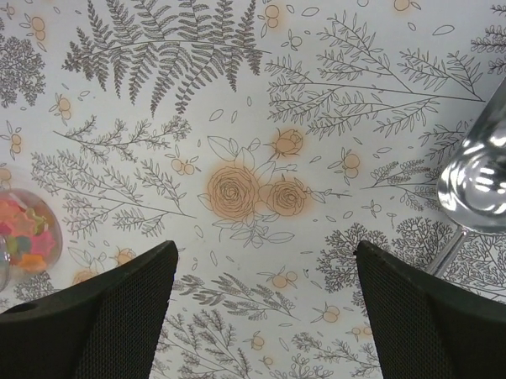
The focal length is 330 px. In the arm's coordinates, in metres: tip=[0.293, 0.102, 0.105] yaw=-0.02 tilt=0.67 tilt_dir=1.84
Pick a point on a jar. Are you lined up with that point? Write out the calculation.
Jar: pixel (30, 233)
Going straight down, the gripper lands at: (297, 202)
Gap right in the image ≈ -0.214 m
Gap up in the image ≈ -0.029 m
Image right, in the arm's axes = (cos(yaw), sin(yaw)) = (cos(-0.02), sin(-0.02)) = (1.000, -0.020)
Image up, in the arm's axes = (-sin(yaw), cos(yaw)) = (0.020, 1.000)
Move = gap right × image right + gap up × image up = -0.214 × (1.000, -0.020) + (-0.029) × (0.020, 1.000) = (-0.215, -0.025) m
Goal = tip + move = (0.293, 0.102) + (-0.215, -0.025) = (0.078, 0.077) m
Distance to move = √((-0.215)² + (-0.025)²) = 0.216 m
Lined up (within 0.02 m)? 0.216 ≥ 0.02, so no
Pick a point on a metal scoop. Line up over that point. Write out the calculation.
Metal scoop: pixel (488, 182)
Going straight down, the gripper lands at: (297, 202)
Gap right in the image ≈ 0.115 m
Gap up in the image ≈ 0.022 m
Image right, in the arm's axes = (cos(yaw), sin(yaw)) = (cos(-0.02), sin(-0.02)) = (1.000, -0.020)
Image up, in the arm's axes = (-sin(yaw), cos(yaw)) = (0.020, 1.000)
Move = gap right × image right + gap up × image up = 0.115 × (1.000, -0.020) + 0.022 × (0.020, 1.000) = (0.115, 0.020) m
Goal = tip + move = (0.293, 0.102) + (0.115, 0.020) = (0.408, 0.122) m
Distance to move = √(0.115² + 0.020²) = 0.117 m
Lined up before moving (within 0.02 m)? 0.117 ≥ 0.02, so no
